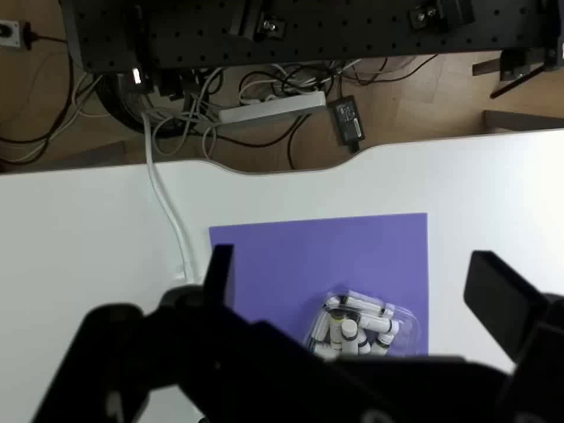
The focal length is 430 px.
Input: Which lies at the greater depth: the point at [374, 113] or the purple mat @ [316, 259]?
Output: The point at [374, 113] is farther.
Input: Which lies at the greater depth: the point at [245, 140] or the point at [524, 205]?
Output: The point at [245, 140] is farther.
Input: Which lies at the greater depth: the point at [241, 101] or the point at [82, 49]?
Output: The point at [241, 101] is farther.
